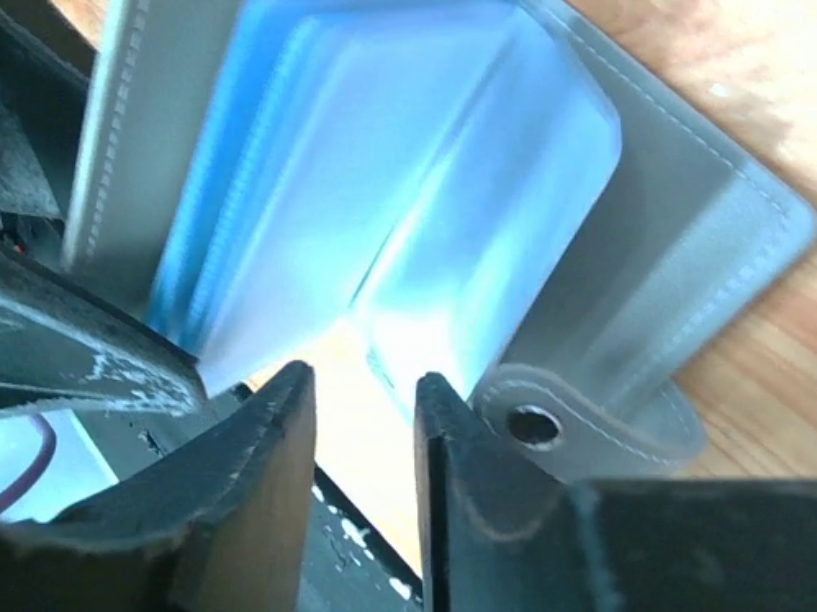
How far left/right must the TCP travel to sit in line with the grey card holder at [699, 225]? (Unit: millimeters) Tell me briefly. Something like 61 millimeters right.
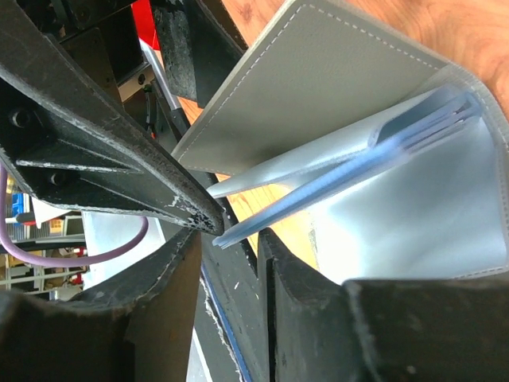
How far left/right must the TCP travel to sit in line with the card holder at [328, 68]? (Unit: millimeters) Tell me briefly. Something like 32 millimeters right.
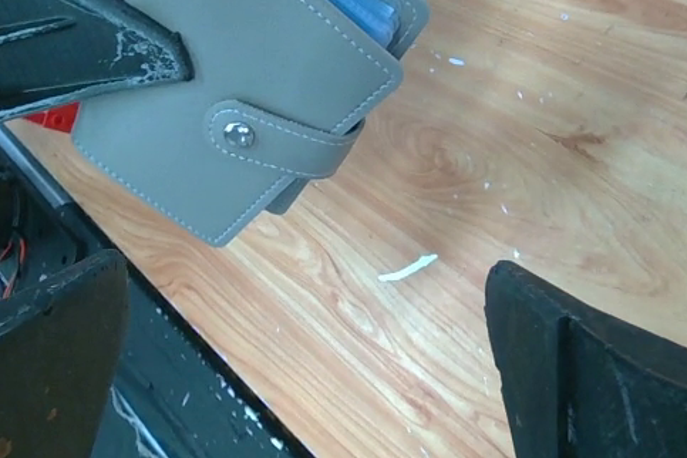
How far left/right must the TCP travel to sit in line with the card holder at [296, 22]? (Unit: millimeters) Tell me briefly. Something like 3 millimeters left.
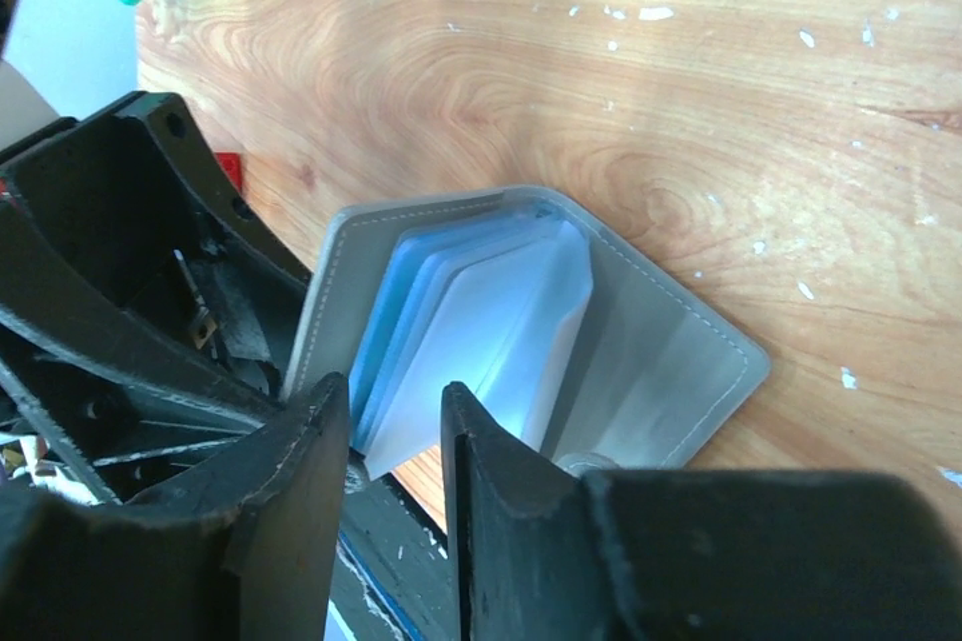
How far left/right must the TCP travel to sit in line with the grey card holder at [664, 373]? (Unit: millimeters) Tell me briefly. Something like 75 millimeters right.
